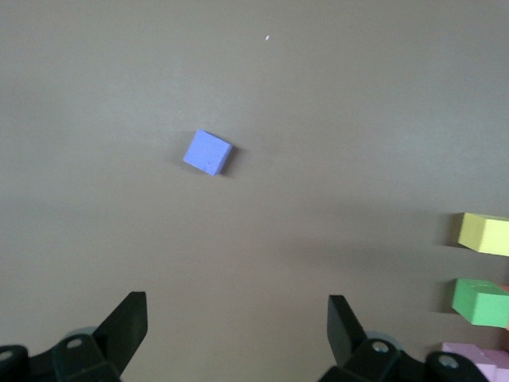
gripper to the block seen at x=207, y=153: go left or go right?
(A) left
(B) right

A

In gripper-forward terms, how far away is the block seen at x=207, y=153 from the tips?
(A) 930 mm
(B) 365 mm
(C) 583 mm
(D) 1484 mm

B

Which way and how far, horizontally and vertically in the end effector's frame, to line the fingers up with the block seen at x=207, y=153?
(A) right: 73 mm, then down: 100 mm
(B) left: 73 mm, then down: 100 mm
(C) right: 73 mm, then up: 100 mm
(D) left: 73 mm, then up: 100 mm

D

